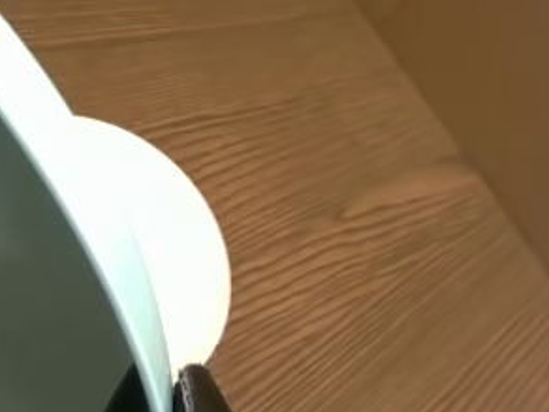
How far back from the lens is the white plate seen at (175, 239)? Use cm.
About 41 centimeters from the camera.
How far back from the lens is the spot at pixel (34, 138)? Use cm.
About 7 centimeters from the camera.
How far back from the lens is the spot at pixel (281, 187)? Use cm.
About 52 centimeters from the camera.
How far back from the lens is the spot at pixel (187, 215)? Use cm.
About 42 centimeters from the camera.
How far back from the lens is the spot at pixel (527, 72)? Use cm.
About 67 centimeters from the camera.
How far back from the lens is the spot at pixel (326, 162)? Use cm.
About 57 centimeters from the camera.
